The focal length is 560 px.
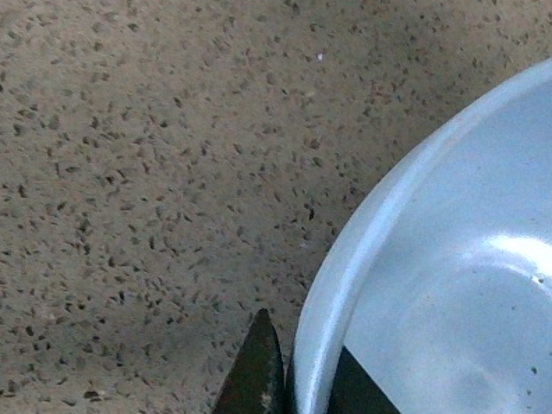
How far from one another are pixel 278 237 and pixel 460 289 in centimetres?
4.7

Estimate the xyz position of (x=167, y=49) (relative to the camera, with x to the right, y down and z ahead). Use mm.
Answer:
(-28, -41, 144)

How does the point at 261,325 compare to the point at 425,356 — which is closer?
the point at 261,325

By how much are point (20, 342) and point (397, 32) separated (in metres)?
0.136

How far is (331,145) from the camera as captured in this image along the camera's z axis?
157mm

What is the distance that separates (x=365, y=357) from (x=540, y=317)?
0.049m

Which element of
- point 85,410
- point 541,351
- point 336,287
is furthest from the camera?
point 541,351

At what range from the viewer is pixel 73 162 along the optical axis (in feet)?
0.429

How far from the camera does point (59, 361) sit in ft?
0.404

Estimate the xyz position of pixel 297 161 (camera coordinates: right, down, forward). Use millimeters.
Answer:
(6, -12, 153)

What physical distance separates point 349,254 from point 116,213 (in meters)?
0.073

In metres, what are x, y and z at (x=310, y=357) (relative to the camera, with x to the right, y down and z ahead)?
(0.005, 0.021, 0.076)

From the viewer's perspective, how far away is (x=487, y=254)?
0.139 metres

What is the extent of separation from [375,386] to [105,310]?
74 mm

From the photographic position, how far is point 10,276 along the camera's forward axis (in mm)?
122

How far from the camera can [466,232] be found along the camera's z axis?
133 mm

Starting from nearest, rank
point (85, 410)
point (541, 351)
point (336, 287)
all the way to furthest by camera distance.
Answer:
point (336, 287) → point (85, 410) → point (541, 351)

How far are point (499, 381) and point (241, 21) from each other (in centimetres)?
11.5

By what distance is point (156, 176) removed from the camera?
13.8 cm

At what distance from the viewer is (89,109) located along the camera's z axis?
13.4cm

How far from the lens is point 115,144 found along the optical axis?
13.5 cm

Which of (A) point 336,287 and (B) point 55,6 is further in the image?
(B) point 55,6
